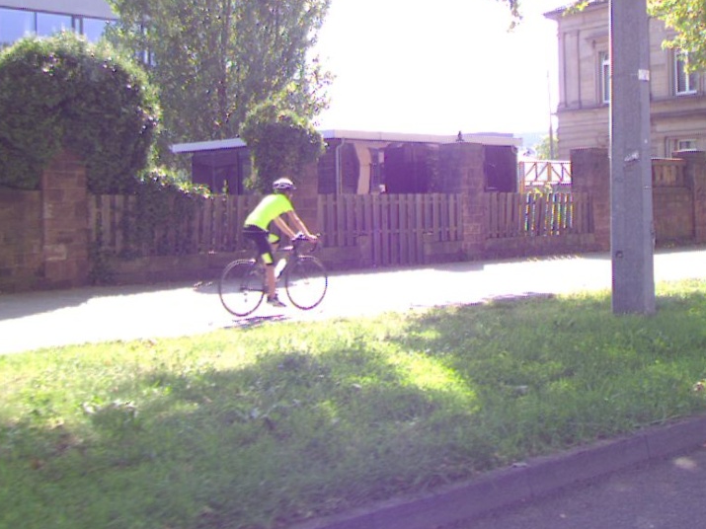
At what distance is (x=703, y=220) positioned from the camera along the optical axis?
90.3 ft

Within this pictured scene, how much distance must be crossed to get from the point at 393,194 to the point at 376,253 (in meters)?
1.22

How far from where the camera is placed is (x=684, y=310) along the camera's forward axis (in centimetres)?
1087

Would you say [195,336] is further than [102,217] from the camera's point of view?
No

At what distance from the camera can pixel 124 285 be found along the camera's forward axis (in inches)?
614

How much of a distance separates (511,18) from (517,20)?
144mm

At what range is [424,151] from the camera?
22476 millimetres

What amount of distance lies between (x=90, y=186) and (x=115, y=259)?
48.4 inches

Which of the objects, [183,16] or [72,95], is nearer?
[72,95]

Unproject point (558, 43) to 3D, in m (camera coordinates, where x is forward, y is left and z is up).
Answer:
(43.27, -9.24, 9.52)

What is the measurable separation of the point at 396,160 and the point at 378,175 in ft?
2.00

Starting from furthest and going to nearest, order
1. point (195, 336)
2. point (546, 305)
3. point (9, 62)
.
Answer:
point (9, 62) > point (546, 305) > point (195, 336)

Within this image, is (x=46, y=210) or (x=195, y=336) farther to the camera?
(x=46, y=210)

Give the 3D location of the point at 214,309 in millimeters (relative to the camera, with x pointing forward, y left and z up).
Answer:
(12389, 1723, -530)

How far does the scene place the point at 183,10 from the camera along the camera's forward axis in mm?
30250

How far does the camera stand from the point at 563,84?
4323cm

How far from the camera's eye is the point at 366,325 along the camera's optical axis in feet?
33.1

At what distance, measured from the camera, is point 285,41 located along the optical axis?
29818mm

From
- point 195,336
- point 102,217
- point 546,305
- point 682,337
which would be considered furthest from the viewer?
point 102,217

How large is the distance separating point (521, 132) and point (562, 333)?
15.7 meters

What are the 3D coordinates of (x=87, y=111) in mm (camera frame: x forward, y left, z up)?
(15631, 4253, 2360)

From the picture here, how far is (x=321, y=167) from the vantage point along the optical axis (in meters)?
21.1

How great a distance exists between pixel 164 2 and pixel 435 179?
12005mm
